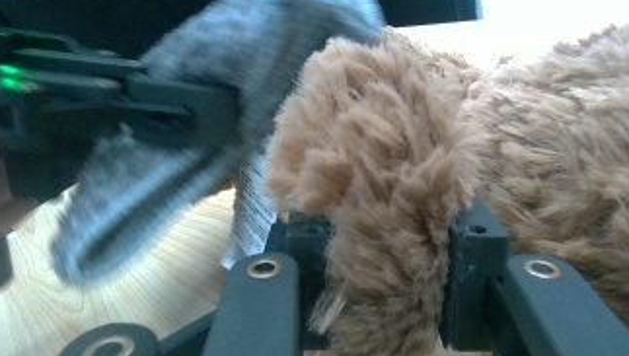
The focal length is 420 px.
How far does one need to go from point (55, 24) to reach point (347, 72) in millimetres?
1197

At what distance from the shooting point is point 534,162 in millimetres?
100

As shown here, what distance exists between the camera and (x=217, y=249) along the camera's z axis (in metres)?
0.29

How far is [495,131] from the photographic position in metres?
0.11

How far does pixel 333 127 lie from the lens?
86 mm

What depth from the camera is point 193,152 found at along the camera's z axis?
0.16 m

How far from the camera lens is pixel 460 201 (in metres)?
0.08

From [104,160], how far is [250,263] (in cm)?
11.7

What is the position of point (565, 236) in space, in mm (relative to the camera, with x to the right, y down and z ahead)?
(57, 13, 92)

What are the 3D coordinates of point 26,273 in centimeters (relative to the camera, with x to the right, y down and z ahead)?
(-24.1, 8.0, 37.0)

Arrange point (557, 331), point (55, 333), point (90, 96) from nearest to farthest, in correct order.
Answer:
point (557, 331) → point (90, 96) → point (55, 333)

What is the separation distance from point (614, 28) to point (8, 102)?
7.42 inches

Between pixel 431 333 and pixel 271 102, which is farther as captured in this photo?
pixel 271 102

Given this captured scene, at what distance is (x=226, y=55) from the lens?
15.7 cm

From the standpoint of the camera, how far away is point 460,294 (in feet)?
0.24

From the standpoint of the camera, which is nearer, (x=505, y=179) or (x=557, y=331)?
(x=557, y=331)

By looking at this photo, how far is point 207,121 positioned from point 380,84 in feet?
0.28
